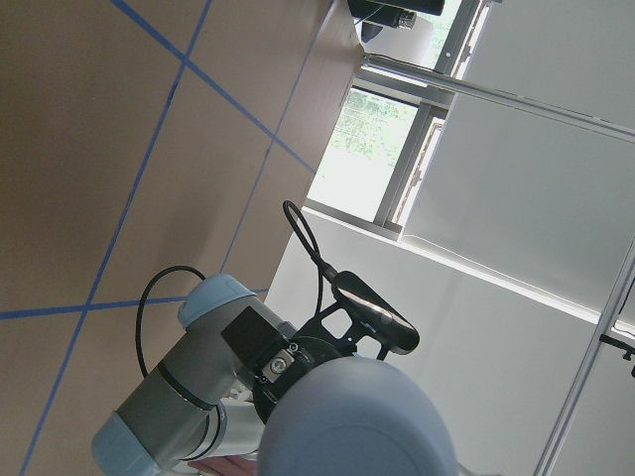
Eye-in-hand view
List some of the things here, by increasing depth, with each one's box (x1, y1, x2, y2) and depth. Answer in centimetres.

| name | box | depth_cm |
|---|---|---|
| metal pole | [534, 239, 635, 476] | 121.4 |
| metal pole | [362, 54, 635, 143] | 143.9 |

